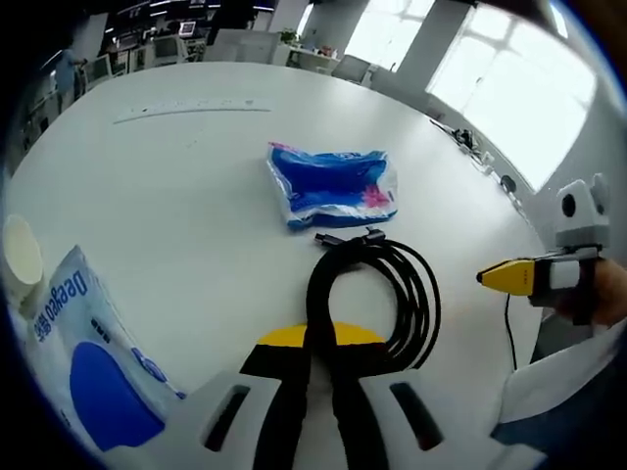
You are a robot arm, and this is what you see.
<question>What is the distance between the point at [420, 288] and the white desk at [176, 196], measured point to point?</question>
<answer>About 22.1 cm</answer>
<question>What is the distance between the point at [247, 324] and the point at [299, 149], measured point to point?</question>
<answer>About 20.9 cm</answer>
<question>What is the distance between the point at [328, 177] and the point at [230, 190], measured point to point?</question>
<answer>About 9.0 cm</answer>
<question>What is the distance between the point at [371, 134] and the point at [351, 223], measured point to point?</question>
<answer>About 26.6 cm</answer>
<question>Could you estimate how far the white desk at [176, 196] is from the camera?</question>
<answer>About 14.6 cm</answer>
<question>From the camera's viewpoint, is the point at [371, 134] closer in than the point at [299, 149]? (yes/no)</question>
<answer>No</answer>
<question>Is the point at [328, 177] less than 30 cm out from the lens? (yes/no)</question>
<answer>Yes</answer>
